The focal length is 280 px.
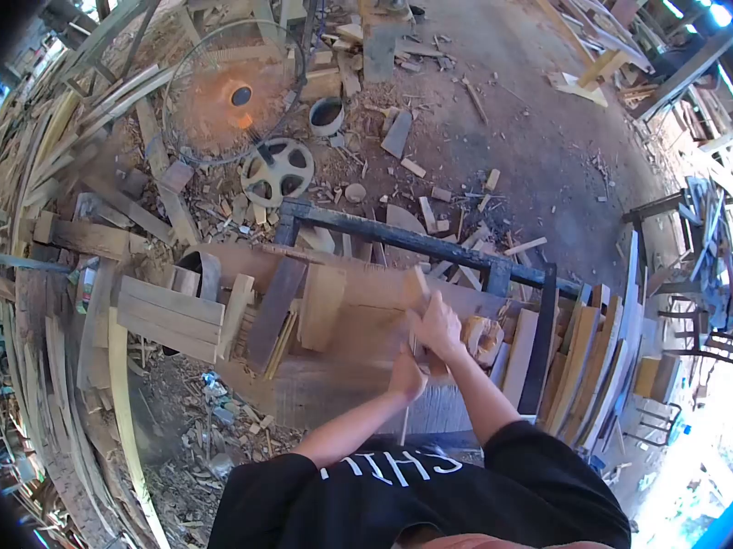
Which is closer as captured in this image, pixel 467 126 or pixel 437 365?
pixel 437 365

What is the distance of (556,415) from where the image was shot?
0.537 m

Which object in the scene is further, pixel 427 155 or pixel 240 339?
pixel 427 155

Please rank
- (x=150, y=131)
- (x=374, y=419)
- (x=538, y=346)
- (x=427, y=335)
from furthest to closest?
(x=150, y=131) > (x=538, y=346) > (x=427, y=335) > (x=374, y=419)

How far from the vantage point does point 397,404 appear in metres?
0.411

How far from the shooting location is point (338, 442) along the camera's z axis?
318 mm

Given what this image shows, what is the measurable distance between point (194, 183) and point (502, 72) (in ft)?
7.229

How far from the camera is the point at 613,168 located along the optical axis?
1472 millimetres

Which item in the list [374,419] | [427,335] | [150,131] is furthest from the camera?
[150,131]

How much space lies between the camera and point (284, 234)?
0.658 m

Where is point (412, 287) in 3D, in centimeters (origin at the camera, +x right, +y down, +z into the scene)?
(9.0, 2.5, 54.5)

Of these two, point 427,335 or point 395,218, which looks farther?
point 395,218

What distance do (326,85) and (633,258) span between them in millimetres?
1637

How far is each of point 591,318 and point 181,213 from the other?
70.22 inches

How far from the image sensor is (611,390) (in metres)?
0.517

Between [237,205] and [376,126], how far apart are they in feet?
2.774

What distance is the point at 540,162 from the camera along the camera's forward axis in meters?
1.416

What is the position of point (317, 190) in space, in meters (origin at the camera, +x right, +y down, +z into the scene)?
(-0.240, -0.411, 1.323)

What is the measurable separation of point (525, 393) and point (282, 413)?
563mm

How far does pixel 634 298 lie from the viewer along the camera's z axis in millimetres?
607

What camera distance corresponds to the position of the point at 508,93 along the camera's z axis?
57.84 inches

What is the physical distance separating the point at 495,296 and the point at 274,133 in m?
1.393

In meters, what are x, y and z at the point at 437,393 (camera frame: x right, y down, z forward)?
(0.143, 0.244, 0.527)
